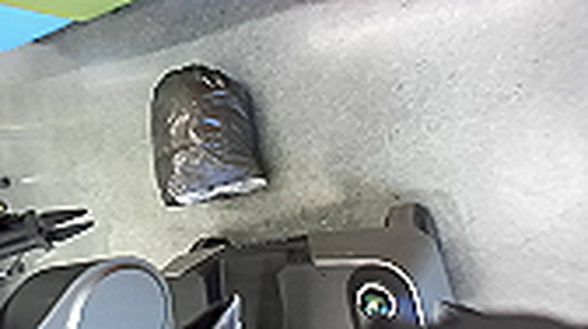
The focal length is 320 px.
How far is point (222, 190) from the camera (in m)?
0.858
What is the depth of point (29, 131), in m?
1.530
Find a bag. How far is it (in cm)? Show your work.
Pixel: (204, 134)
Endpoints: (154, 141), (254, 124)
Size in pixels = √((254 - 154)² + (141 - 124)²) = 101 px
True size ≈ 23.3 cm
Depth = focal length · true size / size in pixels = 320 · 23.3 / 101 = 73.8 cm
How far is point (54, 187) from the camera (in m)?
1.486
